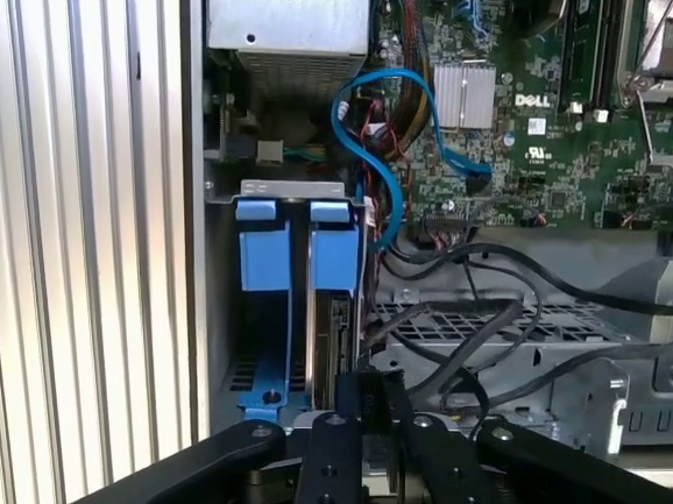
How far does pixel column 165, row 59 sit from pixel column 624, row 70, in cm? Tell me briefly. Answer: Around 33 centimeters.
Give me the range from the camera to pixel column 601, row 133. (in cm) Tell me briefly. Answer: 34 centimeters from the camera.
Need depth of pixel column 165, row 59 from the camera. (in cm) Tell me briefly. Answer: Roughly 33 centimeters from the viewpoint.
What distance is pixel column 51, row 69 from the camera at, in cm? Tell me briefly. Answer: Roughly 32 centimeters.
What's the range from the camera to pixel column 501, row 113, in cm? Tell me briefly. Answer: Estimated at 33 centimeters.
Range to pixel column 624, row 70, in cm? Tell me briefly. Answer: Close to 33 centimeters.
